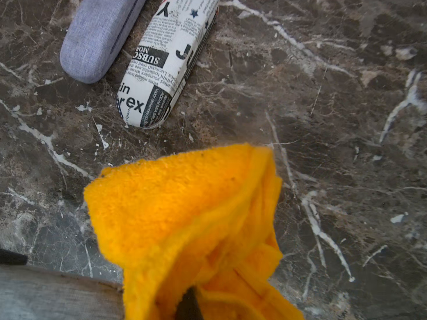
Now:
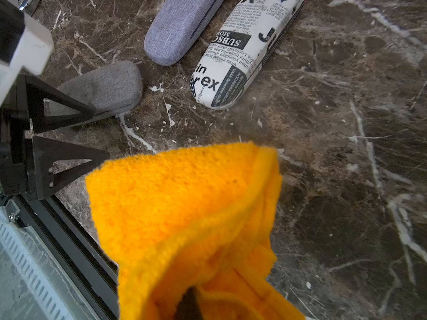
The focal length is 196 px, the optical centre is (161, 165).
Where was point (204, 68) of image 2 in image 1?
[127, 88]
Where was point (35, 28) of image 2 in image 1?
moved
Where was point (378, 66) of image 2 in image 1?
[283, 76]
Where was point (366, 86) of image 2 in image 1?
[275, 95]
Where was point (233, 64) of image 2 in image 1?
[155, 84]
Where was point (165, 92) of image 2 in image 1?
[93, 111]
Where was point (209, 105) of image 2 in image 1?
[138, 126]
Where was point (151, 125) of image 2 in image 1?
[83, 149]
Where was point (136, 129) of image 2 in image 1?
[67, 155]
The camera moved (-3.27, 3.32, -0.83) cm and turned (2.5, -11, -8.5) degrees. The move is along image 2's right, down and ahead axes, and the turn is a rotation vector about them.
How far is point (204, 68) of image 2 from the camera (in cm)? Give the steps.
Same point in image 1: (127, 88)
Lens distortion: small, but non-square pixels can throw off triangulation
Depth ≈ 22.0 cm
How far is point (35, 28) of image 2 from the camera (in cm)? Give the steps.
Same point in image 1: it moved, so can't triangulate
Depth ≈ 13.9 cm
